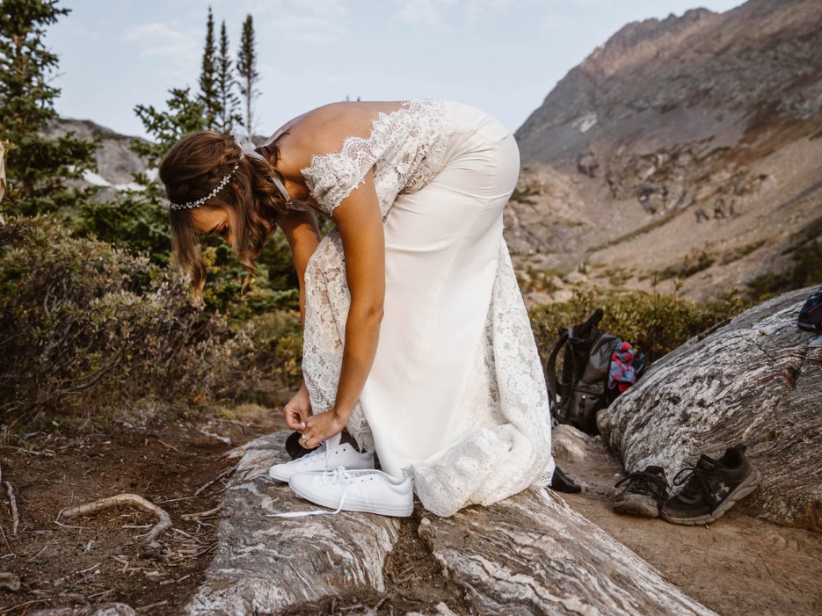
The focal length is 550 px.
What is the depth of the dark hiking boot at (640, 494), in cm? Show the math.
Opposite edges: (613, 495), (668, 495)
True size ≈ 26.2 cm
Apparent size = 668 - 613 = 55 px
Depth = focal length × true size / apparent size = 550 × 26.2 / 55 = 262.0 cm
